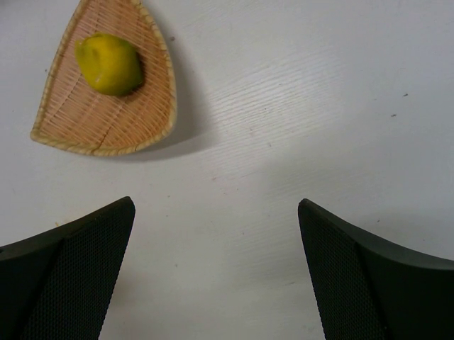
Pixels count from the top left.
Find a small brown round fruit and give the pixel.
I can't see the small brown round fruit here.
